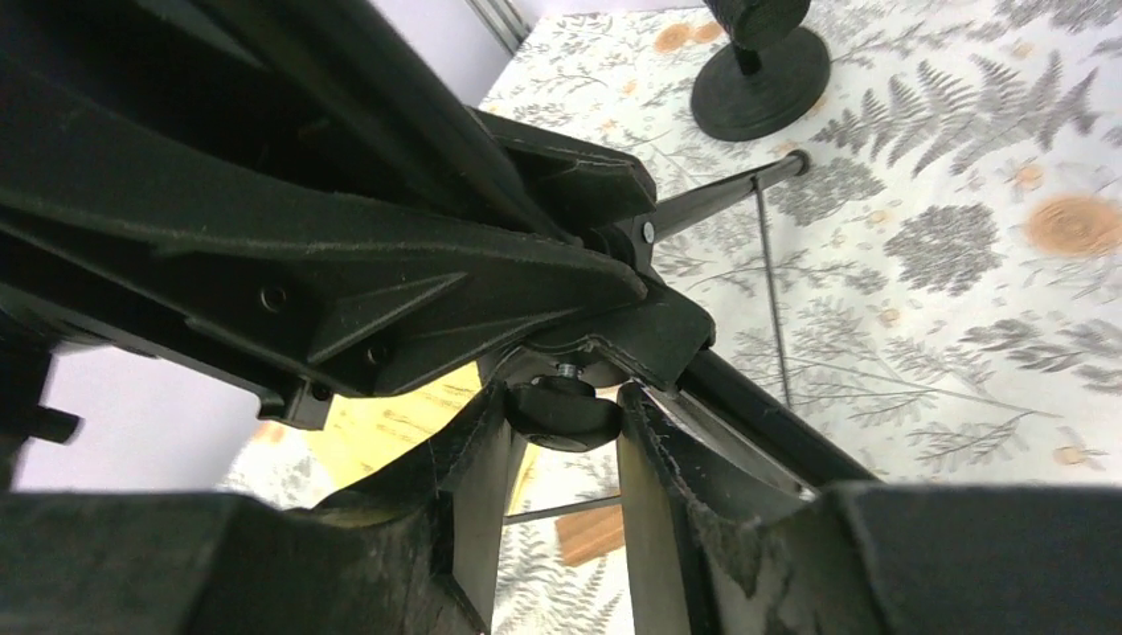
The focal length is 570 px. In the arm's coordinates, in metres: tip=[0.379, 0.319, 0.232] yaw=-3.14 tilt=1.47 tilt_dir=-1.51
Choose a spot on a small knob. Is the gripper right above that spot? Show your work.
Small knob: at (565, 409)
Spot straight below the gripper: (563, 394)
Gap right in the picture ≈ 0.008 m
Gap up in the picture ≈ -0.011 m
Picture right, in the arm's axes = (cos(yaw), sin(yaw)) = (cos(-3.14), sin(-3.14)) = (-1.000, -0.002)
Picture up, in the arm's axes = (-sin(yaw), cos(yaw)) = (0.002, -1.000)
Move = gap right · picture right + gap up · picture up = 0.008 · (-1.000, -0.002) + (-0.011) · (0.002, -1.000) = (-0.008, 0.011) m
New position = tip + move = (0.379, 0.319) + (-0.008, 0.011) = (0.371, 0.330) m
Distance to move = √((-0.008)² + 0.011²) = 0.014 m
Lined up (within 0.02 m)? 0.014 < 0.02, so yes
